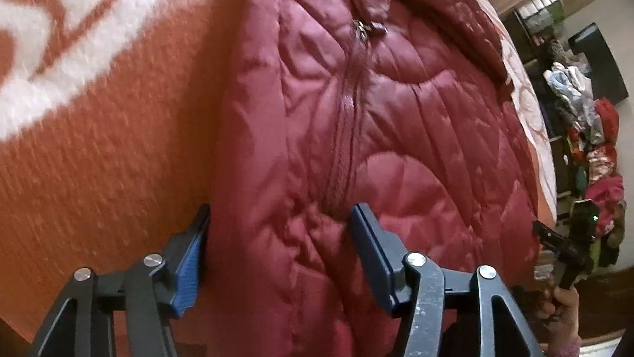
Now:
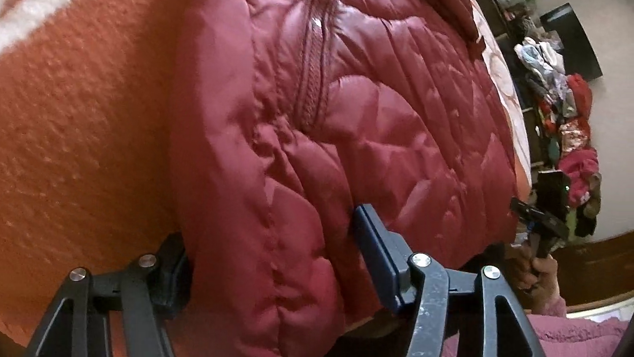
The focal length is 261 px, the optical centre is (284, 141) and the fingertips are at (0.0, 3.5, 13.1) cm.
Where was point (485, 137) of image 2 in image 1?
[508, 187]
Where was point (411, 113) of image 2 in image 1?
[433, 182]
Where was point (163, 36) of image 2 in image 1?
[203, 114]
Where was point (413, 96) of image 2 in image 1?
[436, 164]
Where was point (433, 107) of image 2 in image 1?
[456, 172]
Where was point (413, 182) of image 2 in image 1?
[428, 247]
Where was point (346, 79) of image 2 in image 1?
[373, 158]
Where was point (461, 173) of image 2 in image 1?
[479, 229]
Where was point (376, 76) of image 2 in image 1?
[403, 150]
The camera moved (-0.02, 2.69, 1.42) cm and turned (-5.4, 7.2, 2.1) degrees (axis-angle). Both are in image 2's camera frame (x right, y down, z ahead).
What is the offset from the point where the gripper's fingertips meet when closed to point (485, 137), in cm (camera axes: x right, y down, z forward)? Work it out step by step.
Same point in image 1: (508, 187)
Lens distortion: too large to triangulate
Depth by eye ≈ 23.6 cm
Right of the camera ≈ 23.3 cm
Down from the camera ≈ -0.4 cm
Offset = (right, down, depth) - fingertips = (23.3, -0.4, 23.6) - (0.0, 3.5, 13.1) = (23.3, -3.9, 10.5) cm
Between the fingers? no
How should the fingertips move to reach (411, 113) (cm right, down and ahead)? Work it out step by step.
Same point in image 1: (433, 182)
Lens distortion: too large to triangulate
Depth by eye ≈ 15.0 cm
Right of the camera ≈ 8.0 cm
Down from the camera ≈ -1.7 cm
Offset = (right, down, depth) - fingertips = (8.0, -1.7, 15.0) - (0.0, 3.5, 13.1) = (8.0, -5.2, 1.9) cm
Between the fingers? no
